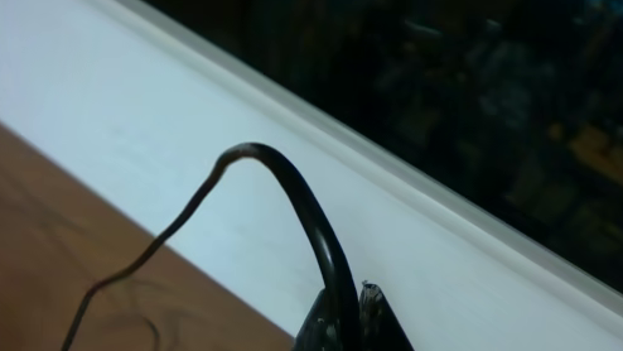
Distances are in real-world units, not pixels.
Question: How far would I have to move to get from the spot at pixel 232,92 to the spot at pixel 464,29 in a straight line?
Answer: 32.0 cm.

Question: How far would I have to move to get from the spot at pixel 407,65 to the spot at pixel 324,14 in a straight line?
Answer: 12.7 cm.

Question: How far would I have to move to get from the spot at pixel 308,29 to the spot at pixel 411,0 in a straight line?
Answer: 14.3 cm.

